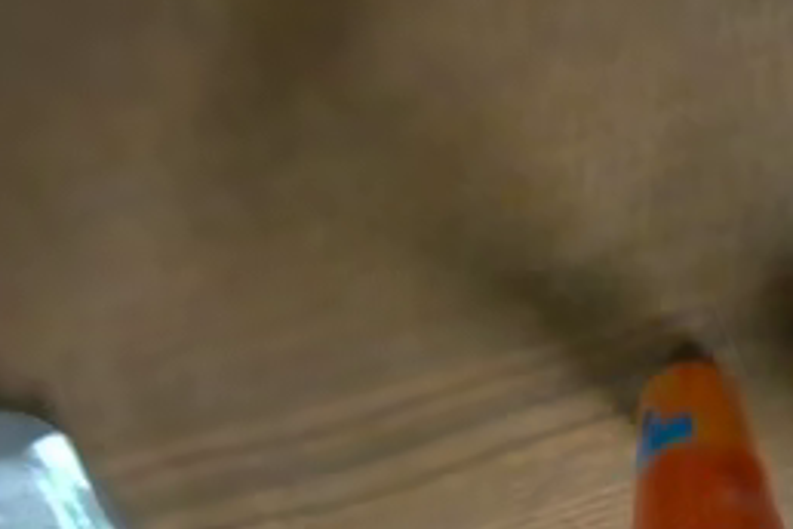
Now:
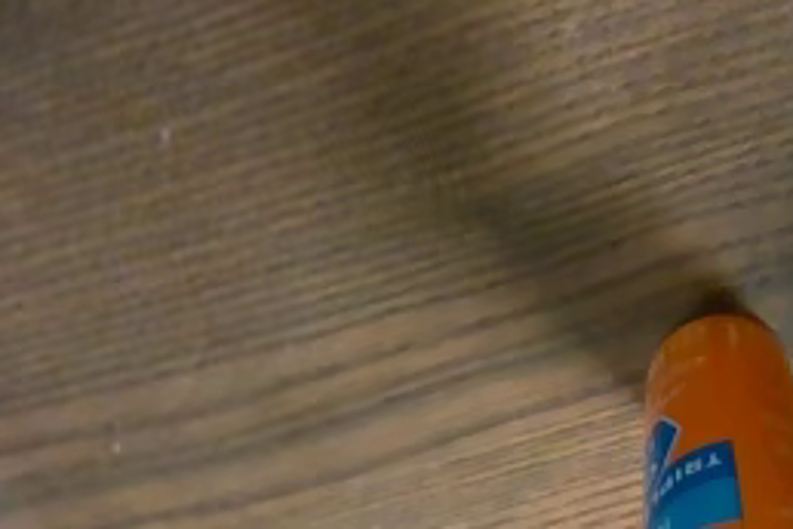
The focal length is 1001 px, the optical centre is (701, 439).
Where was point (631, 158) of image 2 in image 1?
[629, 252]
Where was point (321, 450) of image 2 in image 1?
[403, 463]
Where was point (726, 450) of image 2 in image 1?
[688, 416]
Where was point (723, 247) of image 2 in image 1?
[692, 312]
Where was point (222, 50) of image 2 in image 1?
[362, 183]
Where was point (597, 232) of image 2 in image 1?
[606, 302]
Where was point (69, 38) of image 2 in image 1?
[264, 176]
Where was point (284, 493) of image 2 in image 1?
[374, 497]
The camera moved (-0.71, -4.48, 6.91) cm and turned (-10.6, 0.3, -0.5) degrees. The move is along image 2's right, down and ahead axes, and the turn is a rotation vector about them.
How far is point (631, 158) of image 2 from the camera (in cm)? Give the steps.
Same point in image 1: (629, 252)
Lens distortion: small
With the camera's turn undone = (629, 252) rotated by (10.6, -0.3, 0.5) degrees = (622, 50)
Shift in y = 50 - 158 = -108 px
Pixels from centre = 50 - 439 = -389 px
Depth = (focal length * move down - pixels from centre * move ahead) / shift = (1001 * (-4.48) - (-389) * 6.91) / (-108) = (-4484.48 - (-2687.99)) / (-108) = -1796.49 / (-108) = 16.6 cm
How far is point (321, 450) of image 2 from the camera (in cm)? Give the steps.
Same point in image 1: (403, 463)
Lens distortion: small
With the camera's turn undone = (403, 463) rotated by (10.6, -0.3, 0.5) degrees = (394, 274)
Shift in y = 274 - 450 = -176 px
Pixels from centre = 274 - 439 = -165 px
Depth = (focal length * move down - pixels from centre * move ahead) / shift = (1001 * (-4.48) - (-165) * 6.91) / (-176) = (-4484.48 - (-1140.15)) / (-176) = -3344.33 / (-176) = 19.0 cm
